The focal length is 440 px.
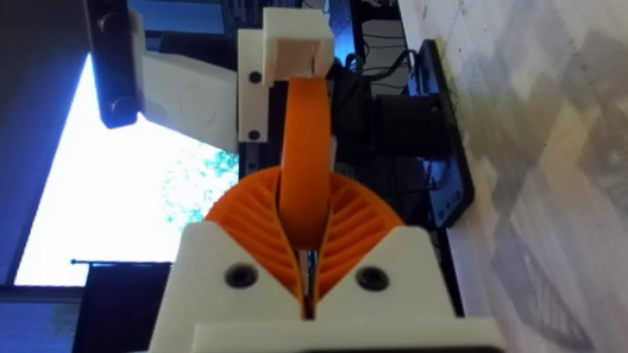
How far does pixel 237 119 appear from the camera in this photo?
297 millimetres

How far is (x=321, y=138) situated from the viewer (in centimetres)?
15.4

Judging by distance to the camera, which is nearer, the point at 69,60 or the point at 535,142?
the point at 535,142

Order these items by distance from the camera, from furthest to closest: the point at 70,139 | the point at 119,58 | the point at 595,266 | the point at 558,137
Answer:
the point at 70,139, the point at 119,58, the point at 558,137, the point at 595,266

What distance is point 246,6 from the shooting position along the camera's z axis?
8.529 feet

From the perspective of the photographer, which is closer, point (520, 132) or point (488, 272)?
point (520, 132)

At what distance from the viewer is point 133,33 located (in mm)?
311

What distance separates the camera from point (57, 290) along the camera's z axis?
271.6 cm

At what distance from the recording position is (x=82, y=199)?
3113 mm

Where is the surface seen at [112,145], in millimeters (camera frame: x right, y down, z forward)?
(-1583, -243, 3335)

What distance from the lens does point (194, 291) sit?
0.352 feet

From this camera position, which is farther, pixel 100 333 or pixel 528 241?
pixel 100 333

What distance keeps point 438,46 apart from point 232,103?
284mm

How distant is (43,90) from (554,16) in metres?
4.00

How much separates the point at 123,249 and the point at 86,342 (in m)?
1.10

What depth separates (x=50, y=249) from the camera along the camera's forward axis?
2917mm

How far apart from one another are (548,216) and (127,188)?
3.30 m

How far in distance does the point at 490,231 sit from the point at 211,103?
0.786 feet

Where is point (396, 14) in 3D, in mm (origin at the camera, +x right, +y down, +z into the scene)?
(236, -465, 1238)

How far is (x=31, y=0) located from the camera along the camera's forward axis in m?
3.83

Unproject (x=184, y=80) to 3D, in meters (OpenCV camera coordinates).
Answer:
(-0.094, -0.070, 0.310)

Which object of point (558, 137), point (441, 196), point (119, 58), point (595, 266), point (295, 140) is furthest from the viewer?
point (441, 196)

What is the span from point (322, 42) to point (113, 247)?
317.6 centimetres
